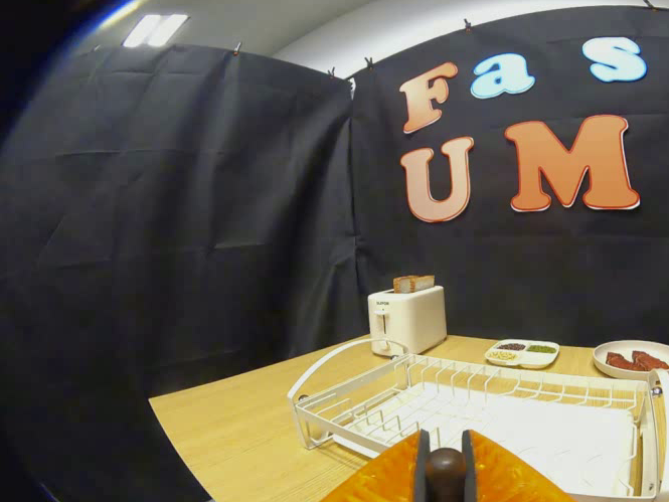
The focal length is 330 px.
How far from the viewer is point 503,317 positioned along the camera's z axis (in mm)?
814

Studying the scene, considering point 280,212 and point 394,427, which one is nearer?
point 394,427

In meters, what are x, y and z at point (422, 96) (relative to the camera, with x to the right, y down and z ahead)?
(0.260, -0.660, 1.057)

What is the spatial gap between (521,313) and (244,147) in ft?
3.583

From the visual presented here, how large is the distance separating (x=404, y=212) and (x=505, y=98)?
1.818 ft

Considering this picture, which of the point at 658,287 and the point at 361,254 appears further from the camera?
the point at 361,254

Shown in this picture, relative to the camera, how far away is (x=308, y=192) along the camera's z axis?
1.205 meters

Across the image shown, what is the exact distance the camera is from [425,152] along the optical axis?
104.2 centimetres

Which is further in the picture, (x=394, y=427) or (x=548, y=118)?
(x=548, y=118)

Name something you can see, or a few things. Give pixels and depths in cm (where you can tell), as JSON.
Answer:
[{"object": "white dish rack", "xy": [494, 416], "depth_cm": 34.9}, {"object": "white toaster", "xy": [406, 319], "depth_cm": 66.9}, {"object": "shallow bowl", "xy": [638, 358], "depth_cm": 39.1}, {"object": "wooden worktop", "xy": [232, 437], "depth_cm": 41.9}, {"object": "small divided tray", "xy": [522, 353], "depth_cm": 57.5}, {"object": "orange plate", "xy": [514, 489]}]

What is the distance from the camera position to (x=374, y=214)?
1.219m

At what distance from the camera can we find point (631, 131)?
1.722 ft

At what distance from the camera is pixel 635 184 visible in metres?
0.530

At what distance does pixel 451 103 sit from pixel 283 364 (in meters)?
1.028

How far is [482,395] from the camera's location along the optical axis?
0.422 metres

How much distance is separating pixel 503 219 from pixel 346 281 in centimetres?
60.9

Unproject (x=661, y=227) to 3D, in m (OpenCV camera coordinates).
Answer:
(0.725, -0.104, 0.479)

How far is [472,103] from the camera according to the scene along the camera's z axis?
2.955 ft
